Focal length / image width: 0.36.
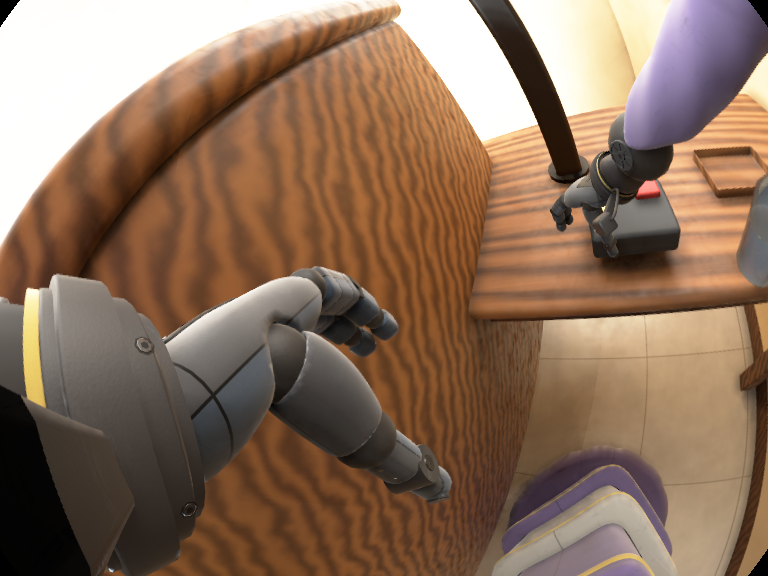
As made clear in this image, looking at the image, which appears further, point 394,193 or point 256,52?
point 394,193

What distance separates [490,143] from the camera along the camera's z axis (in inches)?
32.15

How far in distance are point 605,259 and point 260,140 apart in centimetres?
53.8

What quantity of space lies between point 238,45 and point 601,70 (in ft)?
8.227

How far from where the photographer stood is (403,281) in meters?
0.385

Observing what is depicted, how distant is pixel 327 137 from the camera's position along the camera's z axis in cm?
30.3

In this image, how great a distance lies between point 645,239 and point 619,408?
84.7cm

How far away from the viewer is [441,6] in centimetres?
129.4

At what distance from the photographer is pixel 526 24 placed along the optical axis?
1.188 meters

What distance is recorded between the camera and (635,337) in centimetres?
80.8

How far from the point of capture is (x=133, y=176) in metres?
0.140

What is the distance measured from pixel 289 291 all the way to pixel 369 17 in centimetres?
56.4

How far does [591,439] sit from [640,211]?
89.6 centimetres

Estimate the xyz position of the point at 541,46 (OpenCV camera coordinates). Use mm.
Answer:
(1175, -1801, 1291)

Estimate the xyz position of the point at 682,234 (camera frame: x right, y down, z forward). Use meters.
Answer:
(0.518, -0.093, 0.279)

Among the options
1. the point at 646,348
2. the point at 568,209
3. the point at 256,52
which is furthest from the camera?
the point at 646,348

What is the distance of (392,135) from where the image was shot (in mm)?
396

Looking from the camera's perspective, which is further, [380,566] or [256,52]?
[380,566]

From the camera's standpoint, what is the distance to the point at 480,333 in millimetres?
561

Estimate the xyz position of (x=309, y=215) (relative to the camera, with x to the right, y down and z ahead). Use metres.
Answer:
(-0.079, -0.076, 0.281)

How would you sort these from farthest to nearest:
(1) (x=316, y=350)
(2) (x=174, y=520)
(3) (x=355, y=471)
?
1. (3) (x=355, y=471)
2. (1) (x=316, y=350)
3. (2) (x=174, y=520)

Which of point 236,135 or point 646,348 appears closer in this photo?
point 236,135

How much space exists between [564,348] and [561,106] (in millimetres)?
979
